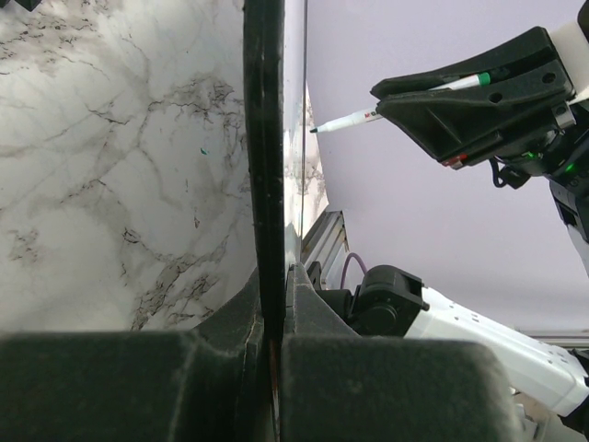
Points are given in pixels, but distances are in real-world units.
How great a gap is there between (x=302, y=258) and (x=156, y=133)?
0.32 metres

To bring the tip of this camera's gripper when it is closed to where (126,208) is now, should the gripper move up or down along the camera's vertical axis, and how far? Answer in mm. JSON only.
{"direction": "up", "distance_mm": 29}

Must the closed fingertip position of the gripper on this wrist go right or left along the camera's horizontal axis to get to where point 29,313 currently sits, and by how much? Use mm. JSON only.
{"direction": "left", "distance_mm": 111}

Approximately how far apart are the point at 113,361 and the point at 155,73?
0.850ft

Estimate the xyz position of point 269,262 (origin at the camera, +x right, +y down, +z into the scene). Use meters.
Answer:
(-0.006, 0.008, 0.081)

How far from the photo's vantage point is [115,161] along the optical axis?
209 millimetres

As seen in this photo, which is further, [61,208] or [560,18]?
[560,18]

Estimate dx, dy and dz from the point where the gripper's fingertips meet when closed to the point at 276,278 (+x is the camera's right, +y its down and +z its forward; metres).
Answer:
(0.002, -0.006, -0.063)

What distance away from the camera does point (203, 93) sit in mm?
305

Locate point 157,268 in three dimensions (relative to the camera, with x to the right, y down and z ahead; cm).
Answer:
(-9.1, 2.8, 23.5)

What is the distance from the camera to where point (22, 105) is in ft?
0.53

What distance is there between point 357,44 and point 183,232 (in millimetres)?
523

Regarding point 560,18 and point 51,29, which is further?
point 560,18

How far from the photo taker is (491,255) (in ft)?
2.29

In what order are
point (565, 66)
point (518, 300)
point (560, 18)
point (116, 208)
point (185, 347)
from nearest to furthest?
point (185, 347), point (116, 208), point (565, 66), point (560, 18), point (518, 300)

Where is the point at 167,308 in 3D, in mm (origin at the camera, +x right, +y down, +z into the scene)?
(-86, 56, 241)

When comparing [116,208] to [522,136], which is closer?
[116,208]

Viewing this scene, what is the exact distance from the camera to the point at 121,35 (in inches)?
8.71

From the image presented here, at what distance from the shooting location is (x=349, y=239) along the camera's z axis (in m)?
0.77

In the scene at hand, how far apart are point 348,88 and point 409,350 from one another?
68.4 centimetres

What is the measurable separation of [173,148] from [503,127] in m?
0.24

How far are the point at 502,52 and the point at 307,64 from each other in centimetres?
46.2

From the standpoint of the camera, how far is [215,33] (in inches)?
13.10

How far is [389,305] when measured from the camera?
1.259 feet

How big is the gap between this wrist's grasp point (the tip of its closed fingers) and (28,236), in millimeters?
115

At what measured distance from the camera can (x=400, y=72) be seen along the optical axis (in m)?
0.63

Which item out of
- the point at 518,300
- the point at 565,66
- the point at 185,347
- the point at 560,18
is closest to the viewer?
the point at 185,347
